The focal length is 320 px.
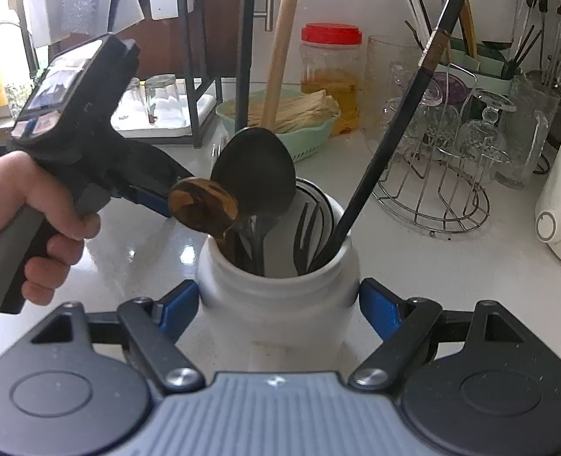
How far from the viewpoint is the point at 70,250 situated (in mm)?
180

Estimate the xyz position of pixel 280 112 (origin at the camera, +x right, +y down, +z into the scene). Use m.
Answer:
(0.001, -0.147, 0.392)

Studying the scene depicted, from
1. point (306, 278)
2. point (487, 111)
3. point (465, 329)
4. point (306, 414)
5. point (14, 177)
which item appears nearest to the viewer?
point (306, 414)

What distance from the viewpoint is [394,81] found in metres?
0.402

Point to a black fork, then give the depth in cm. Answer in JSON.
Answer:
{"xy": [306, 232], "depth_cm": 13.1}

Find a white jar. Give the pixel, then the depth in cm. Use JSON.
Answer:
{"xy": [273, 269], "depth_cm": 13.1}

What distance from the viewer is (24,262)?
0.155m

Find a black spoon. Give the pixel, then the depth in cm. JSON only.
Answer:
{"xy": [255, 169], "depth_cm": 10.9}

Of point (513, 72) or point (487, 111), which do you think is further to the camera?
point (513, 72)

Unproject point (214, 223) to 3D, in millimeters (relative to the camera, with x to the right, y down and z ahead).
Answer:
(-22, -1, 107)

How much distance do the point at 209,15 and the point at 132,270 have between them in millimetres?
392

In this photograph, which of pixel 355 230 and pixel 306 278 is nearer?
pixel 306 278

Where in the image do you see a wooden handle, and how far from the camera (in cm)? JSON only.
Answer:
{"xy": [281, 48], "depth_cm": 13.3}

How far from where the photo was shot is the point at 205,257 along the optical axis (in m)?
0.126

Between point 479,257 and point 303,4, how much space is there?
45.9cm

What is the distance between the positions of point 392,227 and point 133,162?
0.880ft

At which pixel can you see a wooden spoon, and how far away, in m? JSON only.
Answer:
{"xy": [203, 208], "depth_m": 0.103}

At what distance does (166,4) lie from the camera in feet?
1.068

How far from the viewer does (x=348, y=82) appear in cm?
45.0

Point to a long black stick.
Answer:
(398, 113)

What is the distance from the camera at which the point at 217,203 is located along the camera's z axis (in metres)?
0.102

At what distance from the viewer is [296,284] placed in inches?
4.40

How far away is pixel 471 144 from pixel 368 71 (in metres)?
0.207
